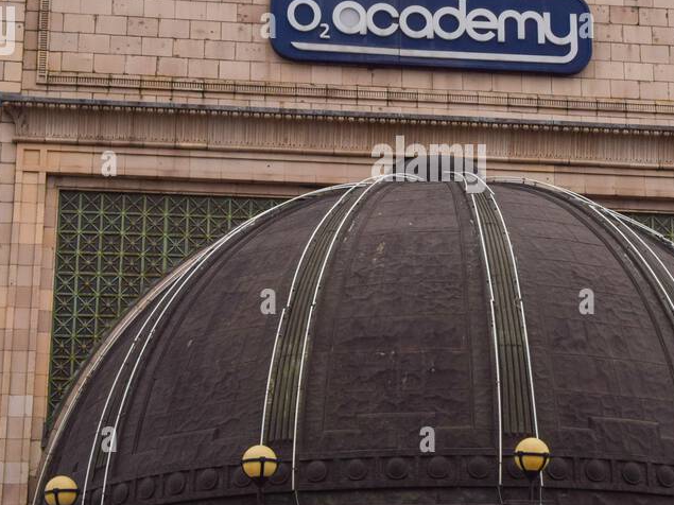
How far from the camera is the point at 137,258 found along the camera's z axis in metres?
42.3

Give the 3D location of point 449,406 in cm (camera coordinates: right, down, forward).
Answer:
(171, 235, 3071)

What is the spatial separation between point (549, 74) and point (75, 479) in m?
15.8

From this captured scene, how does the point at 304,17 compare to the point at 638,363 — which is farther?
the point at 304,17

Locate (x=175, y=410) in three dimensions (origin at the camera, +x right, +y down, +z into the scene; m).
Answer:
(-2.60, 2.54, 32.74)

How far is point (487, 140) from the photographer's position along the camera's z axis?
4327cm

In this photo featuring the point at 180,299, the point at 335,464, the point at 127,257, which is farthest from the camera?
the point at 127,257

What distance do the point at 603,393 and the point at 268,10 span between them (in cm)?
1592

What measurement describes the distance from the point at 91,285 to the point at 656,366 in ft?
45.7

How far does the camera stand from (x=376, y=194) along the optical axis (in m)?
37.0

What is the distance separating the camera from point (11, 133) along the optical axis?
42.7 m

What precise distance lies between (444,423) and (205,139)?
1413 centimetres

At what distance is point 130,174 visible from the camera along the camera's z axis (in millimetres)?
42782

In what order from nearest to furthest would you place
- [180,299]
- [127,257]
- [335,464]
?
1. [335,464]
2. [180,299]
3. [127,257]

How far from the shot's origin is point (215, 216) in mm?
42841

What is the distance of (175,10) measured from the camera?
145ft

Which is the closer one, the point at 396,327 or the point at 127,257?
the point at 396,327

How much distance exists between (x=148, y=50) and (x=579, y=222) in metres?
11.8

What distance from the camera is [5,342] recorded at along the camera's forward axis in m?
41.0

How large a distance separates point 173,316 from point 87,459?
3.06m

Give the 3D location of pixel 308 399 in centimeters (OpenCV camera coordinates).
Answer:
(-44, 227, 3130)

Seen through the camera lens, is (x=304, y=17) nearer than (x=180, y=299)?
No

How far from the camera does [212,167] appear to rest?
1687 inches
